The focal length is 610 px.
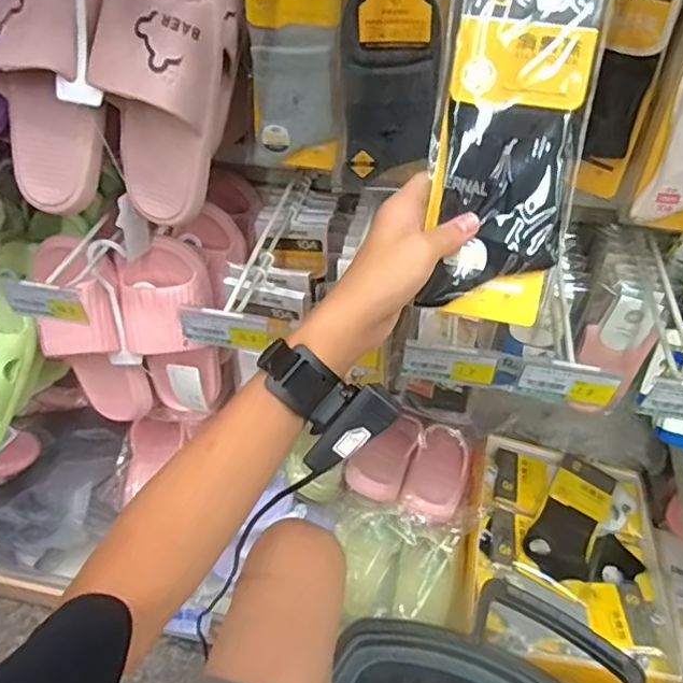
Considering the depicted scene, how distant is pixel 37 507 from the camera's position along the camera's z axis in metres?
0.89

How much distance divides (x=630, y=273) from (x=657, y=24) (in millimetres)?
261

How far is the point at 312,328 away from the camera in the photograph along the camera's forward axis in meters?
0.39

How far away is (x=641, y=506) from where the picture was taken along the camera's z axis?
99.7 centimetres

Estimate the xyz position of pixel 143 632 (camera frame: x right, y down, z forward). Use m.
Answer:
(-0.117, 0.173, 0.373)

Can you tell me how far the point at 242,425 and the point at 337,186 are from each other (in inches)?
13.12

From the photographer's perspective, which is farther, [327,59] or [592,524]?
[592,524]

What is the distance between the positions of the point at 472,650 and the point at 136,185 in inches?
22.64

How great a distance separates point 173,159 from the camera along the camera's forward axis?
56.9 cm

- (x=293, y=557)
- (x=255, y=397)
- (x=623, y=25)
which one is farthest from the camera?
(x=293, y=557)

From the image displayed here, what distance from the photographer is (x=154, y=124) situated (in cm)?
55.5

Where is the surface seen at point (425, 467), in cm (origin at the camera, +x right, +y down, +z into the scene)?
(14.3, 21.4, 104.8)

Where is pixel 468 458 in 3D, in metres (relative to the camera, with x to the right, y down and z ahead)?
(0.221, 0.203, 1.065)

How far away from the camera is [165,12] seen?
0.49 meters

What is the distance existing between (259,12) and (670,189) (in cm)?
42.3

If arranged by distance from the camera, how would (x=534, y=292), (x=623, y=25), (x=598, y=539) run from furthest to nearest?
(x=598, y=539), (x=623, y=25), (x=534, y=292)

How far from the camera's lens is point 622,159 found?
60.9cm

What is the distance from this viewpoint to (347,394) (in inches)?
15.91

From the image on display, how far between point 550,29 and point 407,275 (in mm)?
191

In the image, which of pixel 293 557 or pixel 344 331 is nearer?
pixel 344 331

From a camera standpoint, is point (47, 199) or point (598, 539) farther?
point (598, 539)

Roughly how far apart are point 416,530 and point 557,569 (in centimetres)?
21.1

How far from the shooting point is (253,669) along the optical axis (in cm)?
54.6
